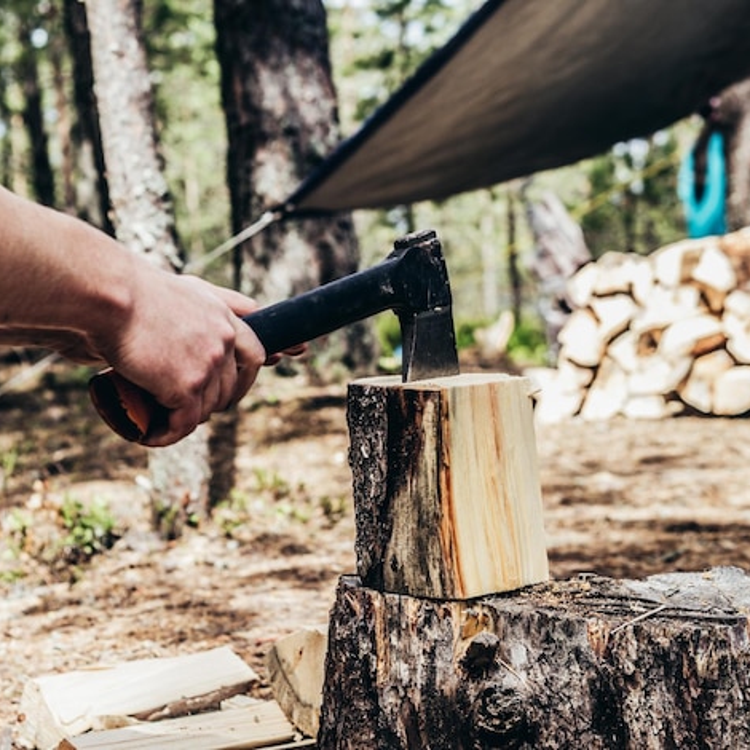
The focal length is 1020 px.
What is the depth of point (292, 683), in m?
2.195
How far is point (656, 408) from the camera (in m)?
6.504
